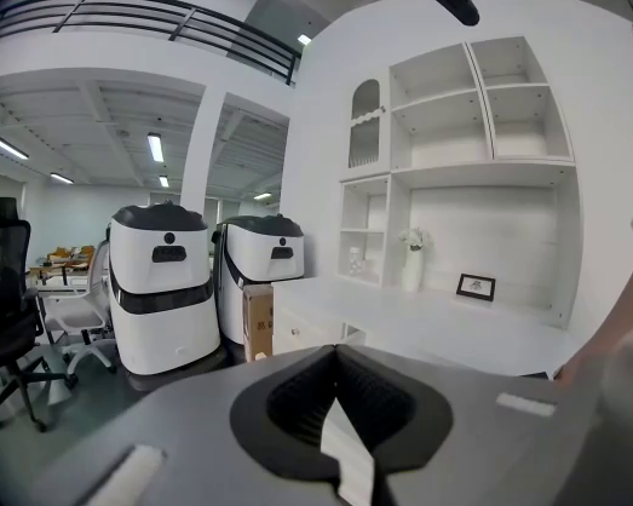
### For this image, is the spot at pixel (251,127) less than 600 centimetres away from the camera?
yes

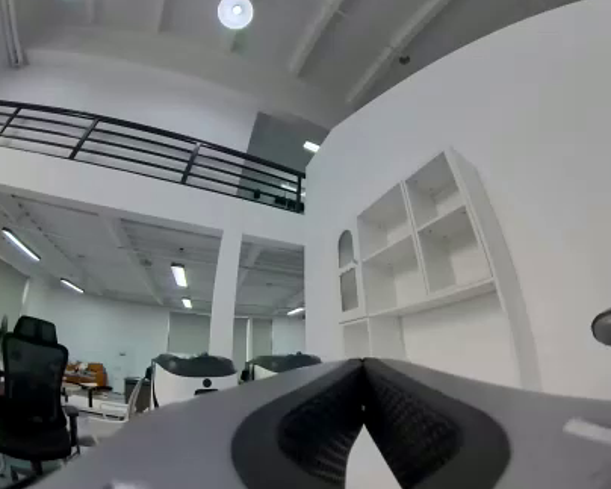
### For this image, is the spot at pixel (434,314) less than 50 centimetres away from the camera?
no

